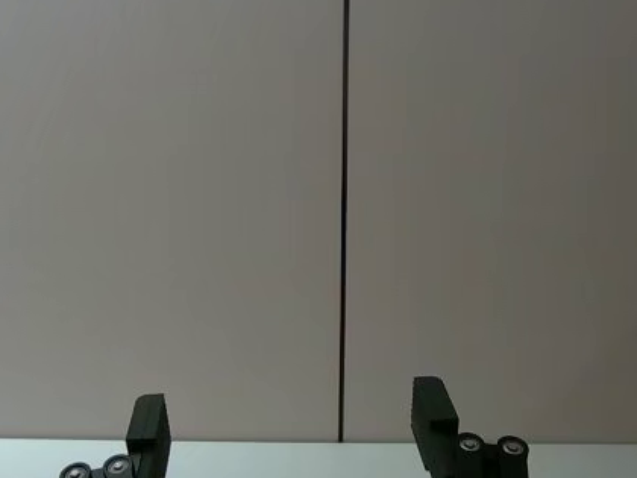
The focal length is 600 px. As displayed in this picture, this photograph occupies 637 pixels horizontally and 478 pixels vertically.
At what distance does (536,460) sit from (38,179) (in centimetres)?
47.9

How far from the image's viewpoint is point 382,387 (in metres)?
0.529

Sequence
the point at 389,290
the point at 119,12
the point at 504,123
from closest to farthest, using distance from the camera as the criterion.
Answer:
1. the point at 119,12
2. the point at 504,123
3. the point at 389,290

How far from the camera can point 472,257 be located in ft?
1.622

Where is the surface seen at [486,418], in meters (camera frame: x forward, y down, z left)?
(0.542, 0.158, -0.147)

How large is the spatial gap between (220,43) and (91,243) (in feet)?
0.631

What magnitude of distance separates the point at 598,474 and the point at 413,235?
0.839ft

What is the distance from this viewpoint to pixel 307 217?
0.480 metres

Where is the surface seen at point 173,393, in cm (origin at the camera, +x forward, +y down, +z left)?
(52.3, 13.7, 12.9)

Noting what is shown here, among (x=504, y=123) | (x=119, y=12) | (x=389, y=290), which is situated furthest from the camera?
(x=389, y=290)

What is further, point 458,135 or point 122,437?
point 122,437

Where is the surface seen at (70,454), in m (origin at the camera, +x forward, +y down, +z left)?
(0.509, 0.188, 0.217)

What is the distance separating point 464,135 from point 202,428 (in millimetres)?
338

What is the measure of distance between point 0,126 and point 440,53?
342mm

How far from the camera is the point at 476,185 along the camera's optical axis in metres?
0.476

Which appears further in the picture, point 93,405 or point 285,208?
point 93,405

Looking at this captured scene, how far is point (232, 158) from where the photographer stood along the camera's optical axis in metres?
0.463

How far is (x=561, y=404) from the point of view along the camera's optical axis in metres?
0.539

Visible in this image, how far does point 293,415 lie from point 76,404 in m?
0.195

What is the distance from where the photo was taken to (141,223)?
476 mm

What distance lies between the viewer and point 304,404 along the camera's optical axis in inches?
20.90

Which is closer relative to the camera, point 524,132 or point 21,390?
point 524,132

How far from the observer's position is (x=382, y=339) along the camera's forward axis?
0.515 meters
